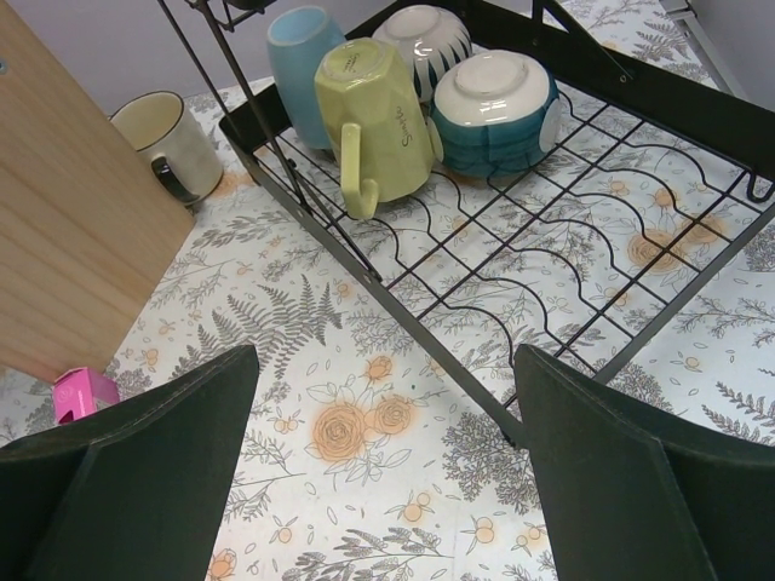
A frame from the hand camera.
(1) Suppose a calibration error shifted a marker from the yellow-green mug located at (x=375, y=121) to the cream mug located at (x=170, y=145). In which direction is the shift, right or left?
A: left
B: right
Solution: A
(2) Suppose this photo were printed on window glass so it reads correctly from indoors. Seen from indoors, is the cream mug located at (x=170, y=145) to the left or right of the yellow-green mug located at (x=375, y=121)?
A: left
B: right
Solution: A
